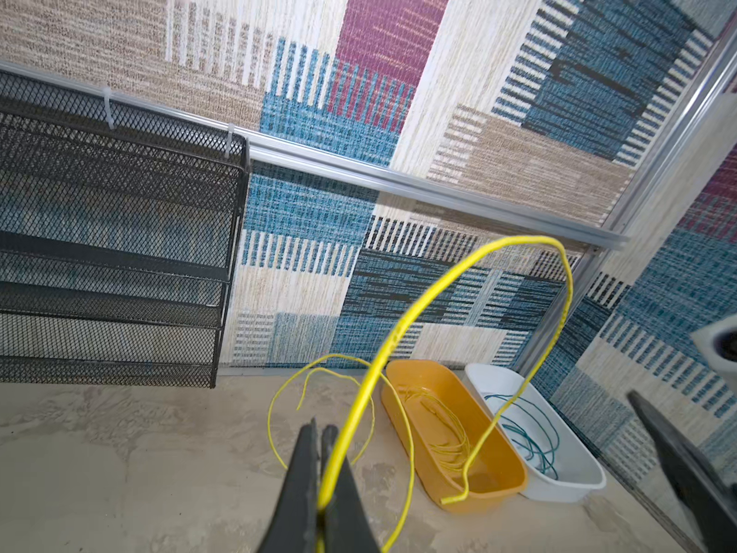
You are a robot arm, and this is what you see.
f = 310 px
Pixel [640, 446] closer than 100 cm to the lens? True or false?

True

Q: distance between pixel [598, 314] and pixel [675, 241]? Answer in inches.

It comes to 7.4 in.

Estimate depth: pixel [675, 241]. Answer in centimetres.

Approximately 69.6 cm.

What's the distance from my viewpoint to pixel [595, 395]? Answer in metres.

Around 0.792 m.

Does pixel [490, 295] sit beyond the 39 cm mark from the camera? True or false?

True

